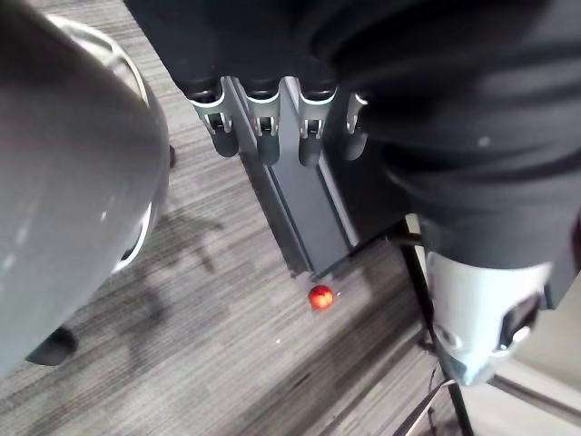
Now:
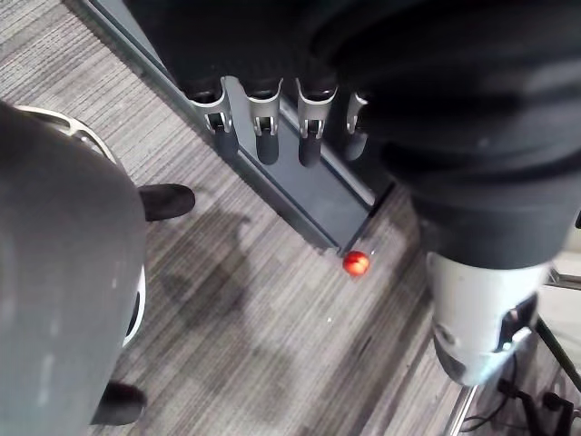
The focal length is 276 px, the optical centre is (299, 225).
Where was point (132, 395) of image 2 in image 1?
[64, 339]
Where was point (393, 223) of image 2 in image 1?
[365, 275]
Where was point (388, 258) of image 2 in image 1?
[351, 305]
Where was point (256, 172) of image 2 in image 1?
[267, 179]
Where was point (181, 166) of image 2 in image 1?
[203, 151]
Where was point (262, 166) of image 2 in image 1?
[274, 173]
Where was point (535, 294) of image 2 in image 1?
on the gripper
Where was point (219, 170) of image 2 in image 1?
[234, 167]
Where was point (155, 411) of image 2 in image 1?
[78, 366]
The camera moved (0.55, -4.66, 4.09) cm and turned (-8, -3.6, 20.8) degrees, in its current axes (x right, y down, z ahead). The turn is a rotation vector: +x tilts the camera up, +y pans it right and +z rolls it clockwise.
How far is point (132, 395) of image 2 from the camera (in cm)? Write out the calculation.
In image 1: (64, 339)
Lens distortion: small
With the camera's turn undone = (64, 339) rotated by (8, 3.6, -20.8) degrees = (148, 357)
Shift in y = 357 - 395 = -38 px
Pixels from centre = 357 - 225 = 132 px
Depth = (focal length * move down - pixels from centre * move ahead) / shift = (276 * (-4.66) - 132 * 4.09) / (-38) = (-1286.16 - 539.88) / (-38) = -1826.04 / (-38) = 48.1 cm
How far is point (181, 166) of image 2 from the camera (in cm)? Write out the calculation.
In image 1: (203, 151)
Lens distortion: small
With the camera's turn undone = (203, 151) rotated by (8, 3.6, -20.8) degrees = (191, 148)
Shift in y = 148 - 166 = -18 px
Pixels from centre = 148 - 225 = -77 px
Depth = (focal length * move down - pixels from centre * move ahead) / shift = (276 * (-4.66) - (-77) * 4.09) / (-18) = (-1286.16 - (-314.93)) / (-18) = -971.23 / (-18) = 54.0 cm
